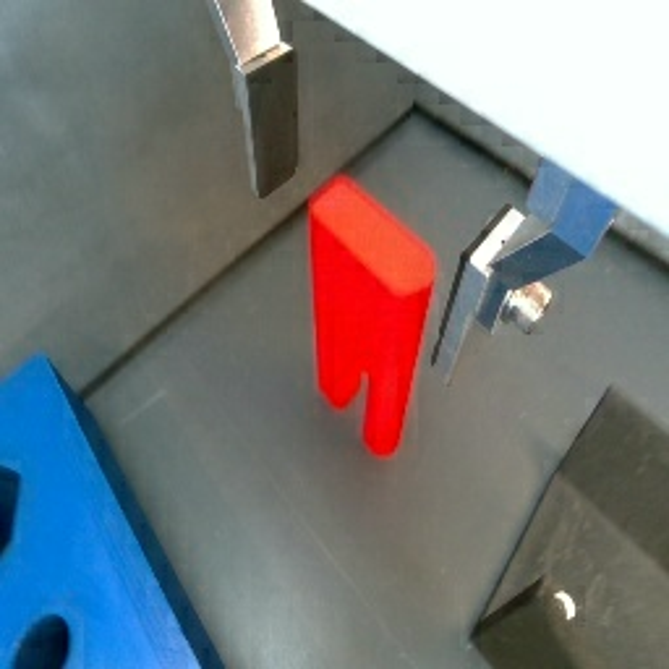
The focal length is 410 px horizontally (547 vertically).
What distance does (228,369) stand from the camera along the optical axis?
0.244m

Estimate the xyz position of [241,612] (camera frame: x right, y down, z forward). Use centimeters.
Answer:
(-3.9, 9.4, 18.6)

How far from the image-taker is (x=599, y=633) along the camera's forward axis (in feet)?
0.568

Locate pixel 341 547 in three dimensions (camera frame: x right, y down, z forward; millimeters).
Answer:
(7, 76, 198)

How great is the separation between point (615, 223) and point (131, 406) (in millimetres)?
323

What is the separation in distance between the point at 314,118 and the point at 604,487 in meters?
0.247

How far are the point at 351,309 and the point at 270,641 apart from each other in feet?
0.381

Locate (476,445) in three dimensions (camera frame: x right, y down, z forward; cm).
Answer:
(8.1, 4.4, 22.0)

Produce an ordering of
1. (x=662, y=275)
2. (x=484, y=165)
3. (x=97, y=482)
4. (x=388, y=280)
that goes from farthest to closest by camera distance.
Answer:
(x=484, y=165), (x=662, y=275), (x=97, y=482), (x=388, y=280)

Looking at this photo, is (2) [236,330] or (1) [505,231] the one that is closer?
(1) [505,231]

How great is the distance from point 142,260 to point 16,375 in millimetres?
81

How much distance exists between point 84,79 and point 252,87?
14.5 centimetres

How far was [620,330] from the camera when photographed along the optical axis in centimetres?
25.1

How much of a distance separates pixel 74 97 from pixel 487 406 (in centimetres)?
26.2

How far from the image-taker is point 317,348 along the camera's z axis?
0.697ft

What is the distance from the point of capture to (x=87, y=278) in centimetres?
22.9

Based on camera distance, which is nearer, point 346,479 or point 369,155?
point 346,479

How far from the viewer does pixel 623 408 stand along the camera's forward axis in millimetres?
188

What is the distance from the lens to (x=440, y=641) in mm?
179

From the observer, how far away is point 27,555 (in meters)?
0.150

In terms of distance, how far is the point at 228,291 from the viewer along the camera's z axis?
27.0cm

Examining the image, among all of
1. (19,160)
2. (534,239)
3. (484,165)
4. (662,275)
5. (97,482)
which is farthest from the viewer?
(484,165)

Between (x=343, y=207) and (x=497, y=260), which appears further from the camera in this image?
(x=343, y=207)
